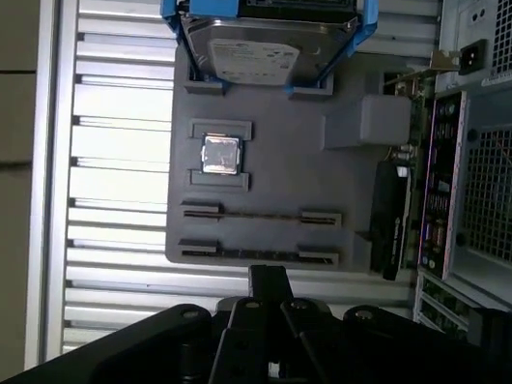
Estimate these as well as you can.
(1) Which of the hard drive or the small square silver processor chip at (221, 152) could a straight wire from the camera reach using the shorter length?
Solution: the hard drive
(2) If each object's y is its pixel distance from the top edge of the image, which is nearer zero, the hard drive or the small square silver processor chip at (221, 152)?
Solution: the hard drive
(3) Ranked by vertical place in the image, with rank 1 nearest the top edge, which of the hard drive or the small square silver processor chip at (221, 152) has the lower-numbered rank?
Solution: the hard drive
